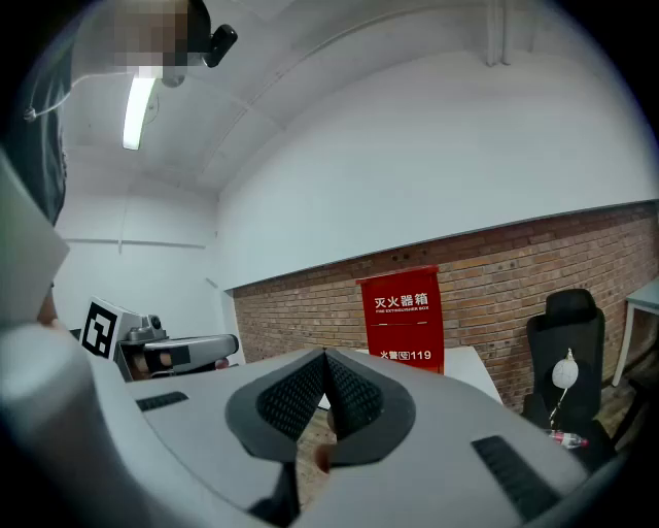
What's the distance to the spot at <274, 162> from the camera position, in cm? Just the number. 147.9
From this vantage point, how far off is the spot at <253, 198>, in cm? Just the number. 163.8
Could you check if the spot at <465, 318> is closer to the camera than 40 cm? no
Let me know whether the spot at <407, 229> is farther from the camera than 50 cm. yes
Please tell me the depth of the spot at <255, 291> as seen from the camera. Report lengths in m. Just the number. 1.759
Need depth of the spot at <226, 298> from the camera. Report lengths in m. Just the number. 2.018
